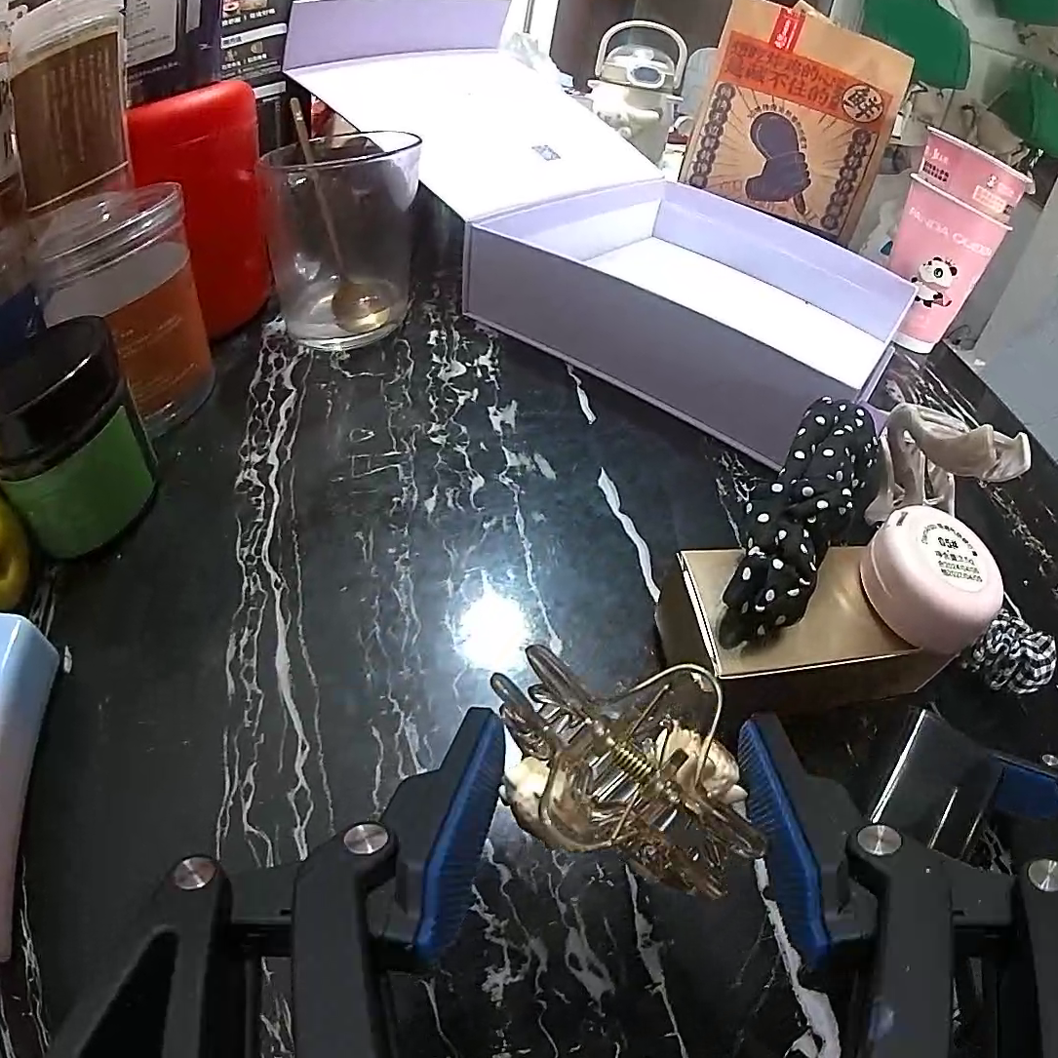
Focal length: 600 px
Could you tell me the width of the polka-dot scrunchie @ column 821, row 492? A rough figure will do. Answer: Probably around 3cm.
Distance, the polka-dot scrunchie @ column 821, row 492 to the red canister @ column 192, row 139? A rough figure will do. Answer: My estimate is 34cm.
